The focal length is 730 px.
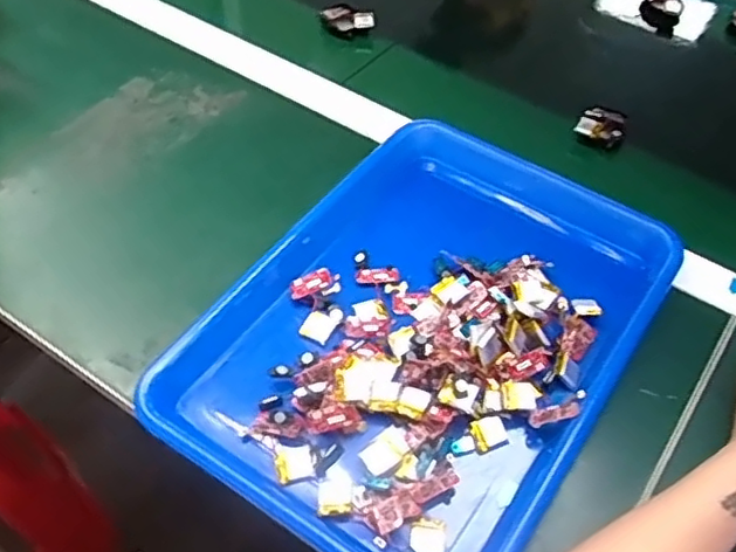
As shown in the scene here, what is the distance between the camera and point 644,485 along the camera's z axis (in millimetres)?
446

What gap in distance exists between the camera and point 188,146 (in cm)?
61.8

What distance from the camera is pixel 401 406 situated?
45.1 centimetres

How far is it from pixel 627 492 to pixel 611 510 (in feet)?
0.055

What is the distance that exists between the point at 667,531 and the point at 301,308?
27.1 cm

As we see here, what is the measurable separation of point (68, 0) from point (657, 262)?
616 mm

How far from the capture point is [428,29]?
1.286 m

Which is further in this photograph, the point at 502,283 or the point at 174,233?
the point at 174,233

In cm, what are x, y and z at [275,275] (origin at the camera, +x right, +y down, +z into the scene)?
(-6.4, 0.0, 52.1)

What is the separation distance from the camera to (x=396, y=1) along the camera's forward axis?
124.8 cm

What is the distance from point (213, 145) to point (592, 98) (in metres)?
0.823

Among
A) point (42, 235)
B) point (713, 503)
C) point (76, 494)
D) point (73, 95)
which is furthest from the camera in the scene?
point (76, 494)

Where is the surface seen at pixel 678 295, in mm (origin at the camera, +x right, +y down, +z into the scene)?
(223, 14, 509)

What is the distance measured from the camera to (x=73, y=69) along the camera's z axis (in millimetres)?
685

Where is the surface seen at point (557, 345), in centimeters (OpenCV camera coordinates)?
(12.8, 4.7, 48.3)

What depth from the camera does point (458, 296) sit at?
0.499 m

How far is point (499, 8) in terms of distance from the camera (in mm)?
1183

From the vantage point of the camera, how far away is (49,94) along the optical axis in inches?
26.07

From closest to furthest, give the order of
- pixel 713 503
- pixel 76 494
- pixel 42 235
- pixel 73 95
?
pixel 713 503 < pixel 42 235 < pixel 73 95 < pixel 76 494

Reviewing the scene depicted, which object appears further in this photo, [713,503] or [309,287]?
[309,287]

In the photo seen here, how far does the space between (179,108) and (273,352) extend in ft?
0.850

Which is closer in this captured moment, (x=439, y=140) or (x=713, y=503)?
(x=713, y=503)

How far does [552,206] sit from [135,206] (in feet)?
1.071
